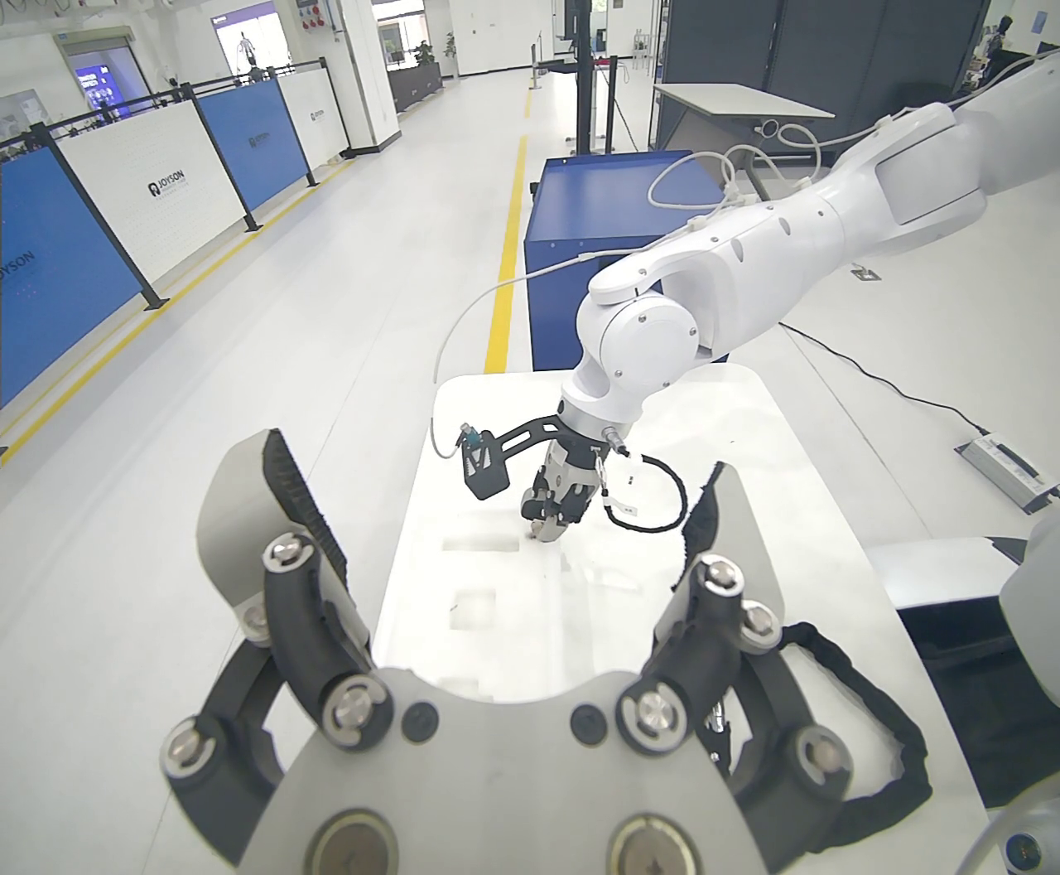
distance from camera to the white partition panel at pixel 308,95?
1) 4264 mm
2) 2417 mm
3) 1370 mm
1
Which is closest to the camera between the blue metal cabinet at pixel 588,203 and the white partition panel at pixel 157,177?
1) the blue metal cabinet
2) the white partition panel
1
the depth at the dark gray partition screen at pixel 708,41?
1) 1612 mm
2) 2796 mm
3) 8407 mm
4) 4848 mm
2
